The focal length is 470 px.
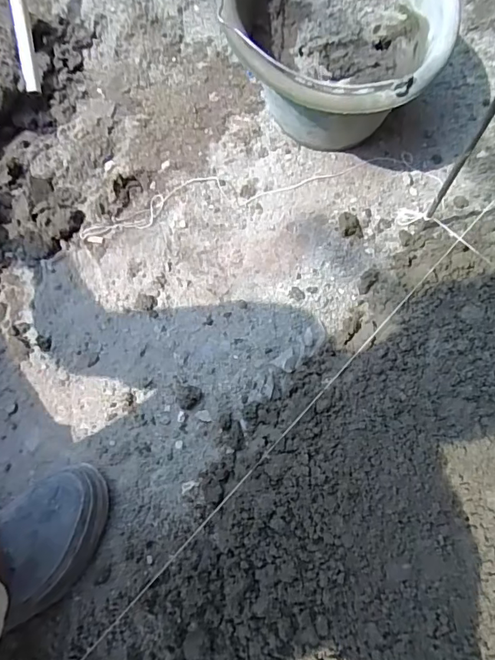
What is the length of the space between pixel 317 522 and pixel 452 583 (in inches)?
6.13

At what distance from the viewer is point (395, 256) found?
0.596 metres

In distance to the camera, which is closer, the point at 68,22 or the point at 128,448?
the point at 128,448

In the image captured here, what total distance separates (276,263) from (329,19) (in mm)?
299

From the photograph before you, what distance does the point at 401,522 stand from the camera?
0.494 metres

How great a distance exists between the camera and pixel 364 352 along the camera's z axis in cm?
55.4

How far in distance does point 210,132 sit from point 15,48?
1.378 feet

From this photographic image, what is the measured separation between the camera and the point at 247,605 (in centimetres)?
50.1

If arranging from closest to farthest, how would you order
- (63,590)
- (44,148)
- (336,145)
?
1. (63,590)
2. (336,145)
3. (44,148)

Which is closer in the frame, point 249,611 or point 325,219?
point 249,611

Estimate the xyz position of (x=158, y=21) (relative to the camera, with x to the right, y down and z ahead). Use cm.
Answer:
(-13.0, -48.4, 77.4)

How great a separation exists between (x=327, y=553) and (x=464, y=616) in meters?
0.157

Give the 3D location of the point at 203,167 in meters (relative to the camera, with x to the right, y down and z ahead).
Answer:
(-0.056, -0.235, 0.705)

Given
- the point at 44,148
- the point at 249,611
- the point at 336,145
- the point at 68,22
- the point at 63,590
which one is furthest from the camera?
the point at 68,22

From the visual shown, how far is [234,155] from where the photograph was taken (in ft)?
2.268

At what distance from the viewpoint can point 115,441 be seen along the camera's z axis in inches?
24.50

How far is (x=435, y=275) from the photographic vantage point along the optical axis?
0.553m

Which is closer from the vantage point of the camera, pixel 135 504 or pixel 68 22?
pixel 135 504

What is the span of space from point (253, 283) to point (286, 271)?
0.047 m

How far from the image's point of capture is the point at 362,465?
1.692 feet

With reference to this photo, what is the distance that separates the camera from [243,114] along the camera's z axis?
0.697 metres

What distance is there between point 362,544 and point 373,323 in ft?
0.837

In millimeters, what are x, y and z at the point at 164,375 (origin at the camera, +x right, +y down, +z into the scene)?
(-102, 60, 639)
